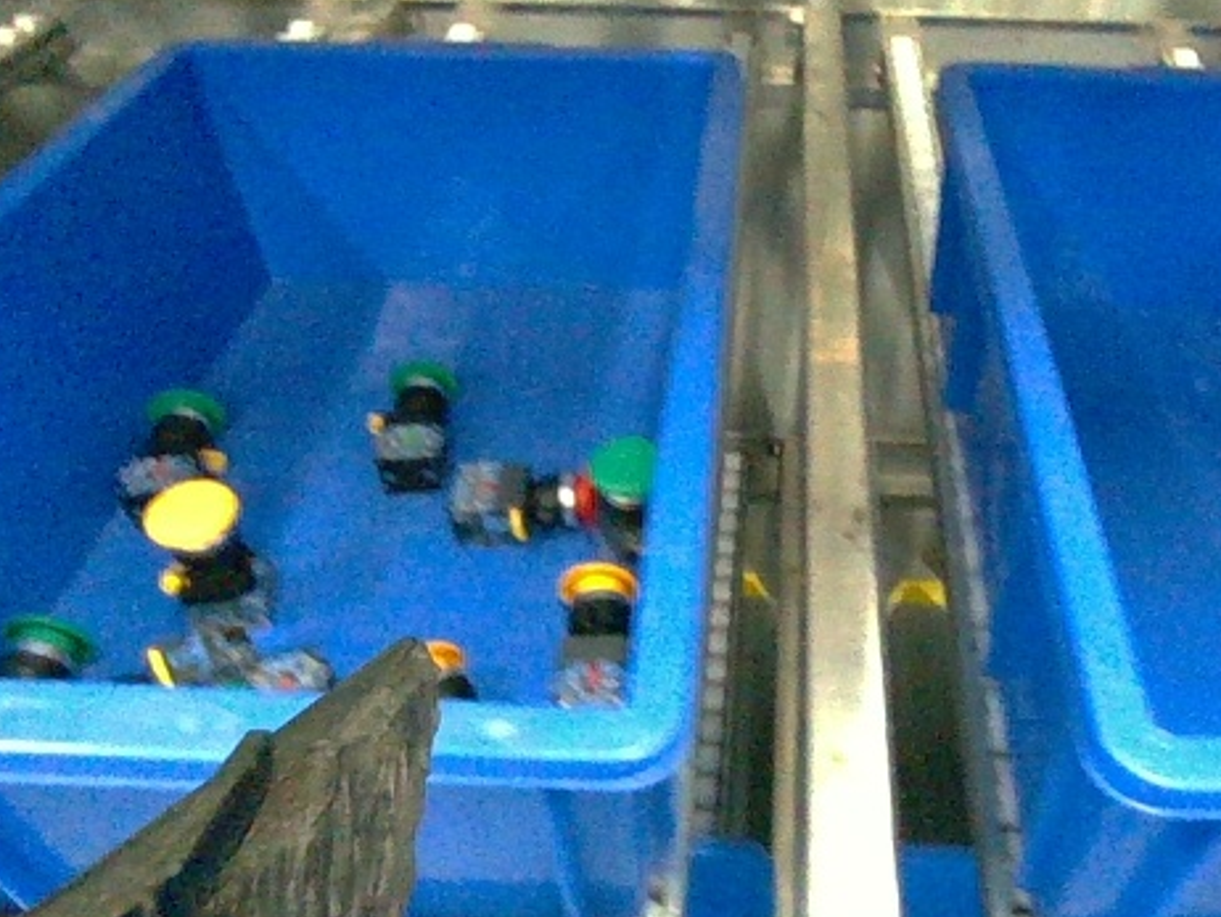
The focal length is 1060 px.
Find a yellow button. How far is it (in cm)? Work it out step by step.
Position in the image: (191, 519)
Edge pixels: (144, 516), (239, 516)
Size in pixels = 239 - 144 = 95 px
True size: about 4.6 cm
Distance from the camera = focal length * true size / size in pixels = 1060 * 4.6 / 95 = 51.3 cm
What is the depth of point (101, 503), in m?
0.566
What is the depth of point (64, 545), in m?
0.535
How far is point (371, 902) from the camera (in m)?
0.087
